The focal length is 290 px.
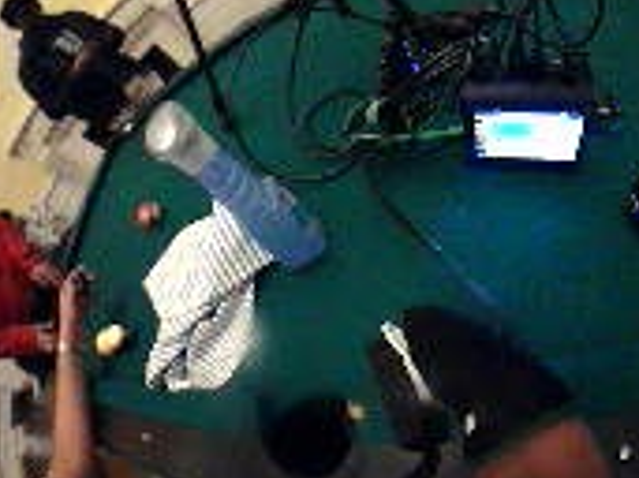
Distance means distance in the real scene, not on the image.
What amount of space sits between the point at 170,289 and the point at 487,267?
436 millimetres

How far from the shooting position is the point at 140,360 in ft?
1.51

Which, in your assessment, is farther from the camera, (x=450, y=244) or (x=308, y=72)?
(x=308, y=72)

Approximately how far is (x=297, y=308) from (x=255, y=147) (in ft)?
1.14

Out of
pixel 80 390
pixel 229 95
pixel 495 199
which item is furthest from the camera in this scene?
pixel 229 95

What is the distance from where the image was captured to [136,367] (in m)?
0.46

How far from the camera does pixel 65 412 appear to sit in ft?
1.22

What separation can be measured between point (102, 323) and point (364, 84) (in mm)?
804

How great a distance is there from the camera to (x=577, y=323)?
20.7cm

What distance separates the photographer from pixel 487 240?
286mm

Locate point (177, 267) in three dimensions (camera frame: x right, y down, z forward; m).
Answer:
(-0.223, 0.039, 0.425)

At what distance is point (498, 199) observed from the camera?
0.981 feet

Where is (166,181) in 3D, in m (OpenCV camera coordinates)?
(-0.414, -0.170, 0.738)

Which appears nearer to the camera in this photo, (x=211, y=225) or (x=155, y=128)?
(x=155, y=128)

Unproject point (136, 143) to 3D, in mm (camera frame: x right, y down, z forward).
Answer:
(-789, -446, 1125)

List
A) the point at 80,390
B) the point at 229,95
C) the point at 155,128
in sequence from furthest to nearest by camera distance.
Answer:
the point at 229,95
the point at 80,390
the point at 155,128

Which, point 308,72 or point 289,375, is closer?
point 289,375

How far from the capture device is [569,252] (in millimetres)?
237

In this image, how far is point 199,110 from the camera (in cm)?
81.2

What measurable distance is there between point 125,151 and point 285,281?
1.27m

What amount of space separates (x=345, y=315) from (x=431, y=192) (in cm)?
18.2

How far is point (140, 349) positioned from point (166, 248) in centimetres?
21.8

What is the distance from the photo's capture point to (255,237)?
29.8 cm
